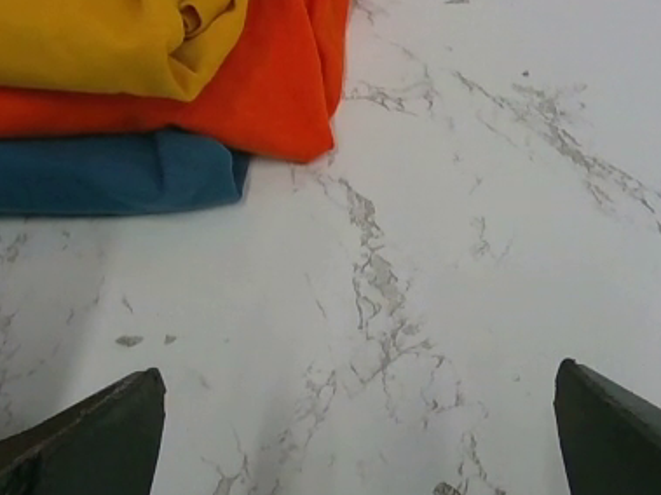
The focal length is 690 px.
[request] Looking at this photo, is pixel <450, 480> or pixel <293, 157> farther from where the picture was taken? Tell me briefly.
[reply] That's pixel <293, 157>.
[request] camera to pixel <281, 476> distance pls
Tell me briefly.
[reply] Approximately 21.7 centimeters.
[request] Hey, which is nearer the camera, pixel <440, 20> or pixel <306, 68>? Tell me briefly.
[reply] Pixel <306, 68> is the nearer one.
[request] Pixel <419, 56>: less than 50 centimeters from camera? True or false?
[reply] true
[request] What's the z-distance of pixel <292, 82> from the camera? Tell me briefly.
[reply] Pixel <292, 82> sits about 28.8 centimeters away.
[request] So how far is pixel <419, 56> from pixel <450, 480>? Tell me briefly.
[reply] About 20.3 centimeters.
